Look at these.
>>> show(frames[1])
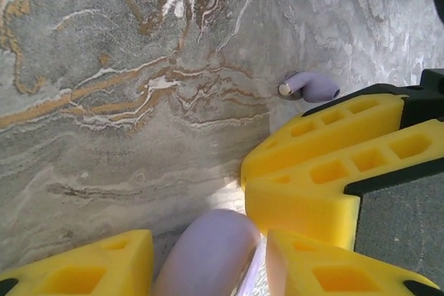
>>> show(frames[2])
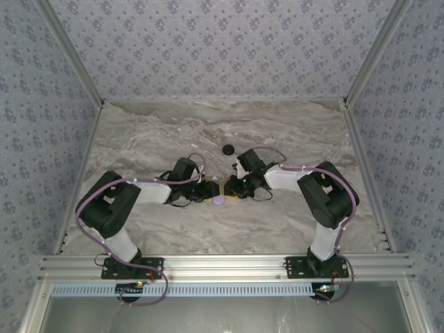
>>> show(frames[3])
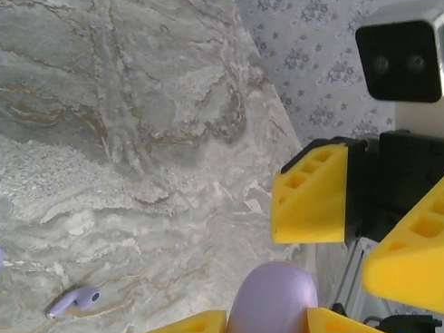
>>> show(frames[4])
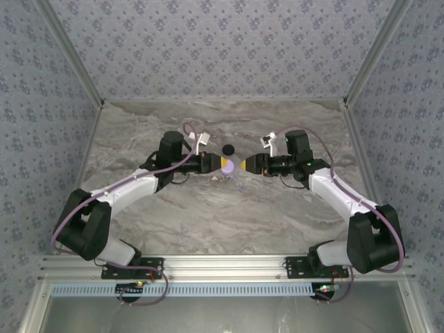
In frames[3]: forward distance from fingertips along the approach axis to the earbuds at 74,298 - 111 millimeters
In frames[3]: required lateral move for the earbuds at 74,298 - left
